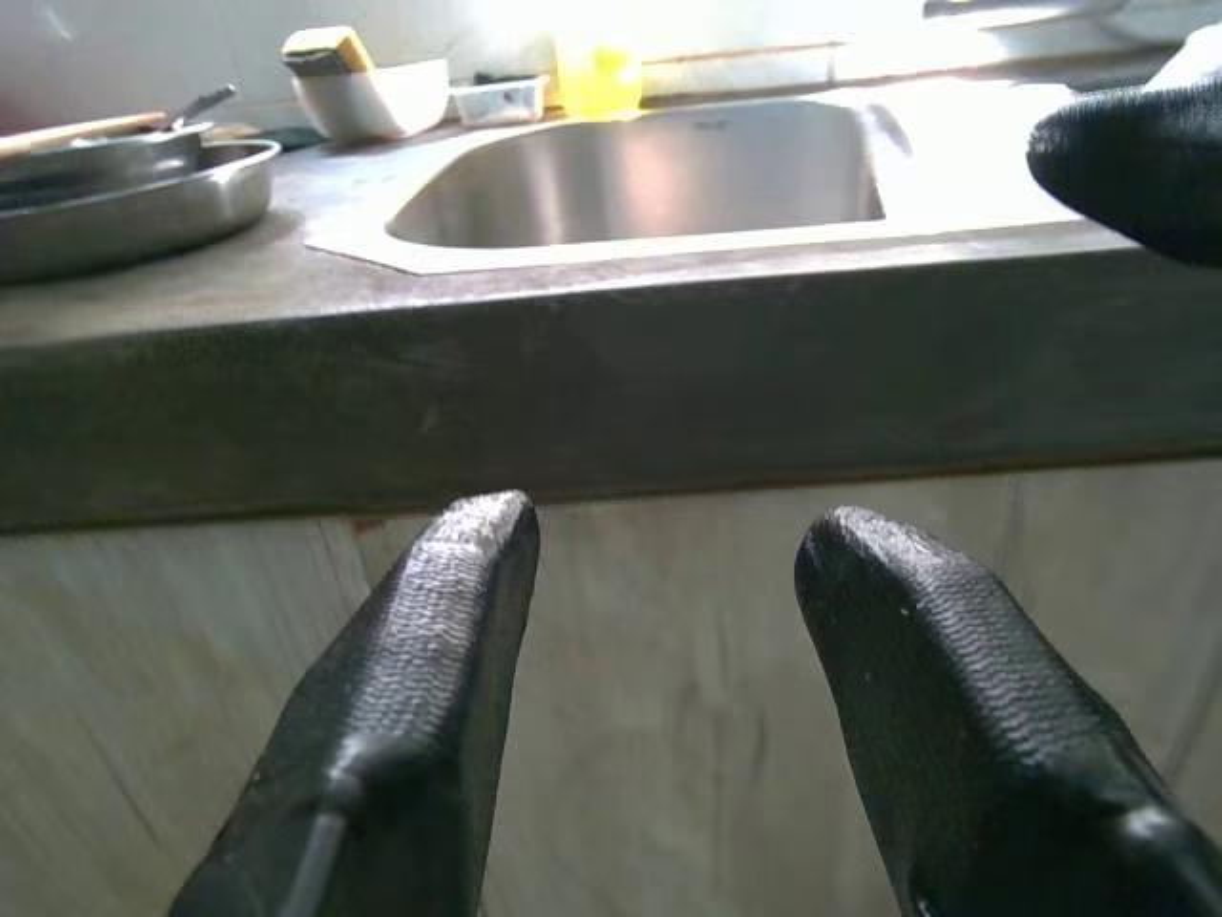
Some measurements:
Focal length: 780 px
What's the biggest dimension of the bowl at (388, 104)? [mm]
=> 118
